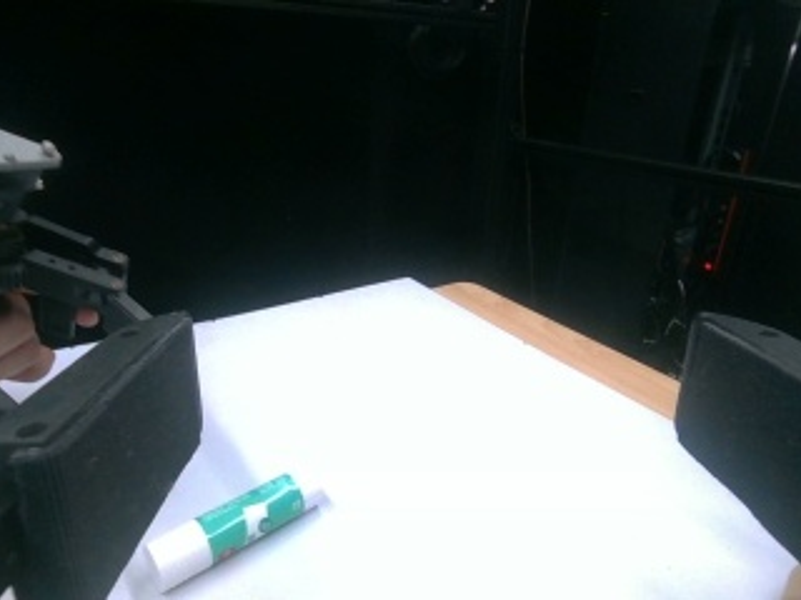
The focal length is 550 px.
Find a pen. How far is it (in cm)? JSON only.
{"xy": [206, 541], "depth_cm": 27.4}
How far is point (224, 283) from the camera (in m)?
1.22
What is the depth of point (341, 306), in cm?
59.1
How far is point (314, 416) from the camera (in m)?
0.41
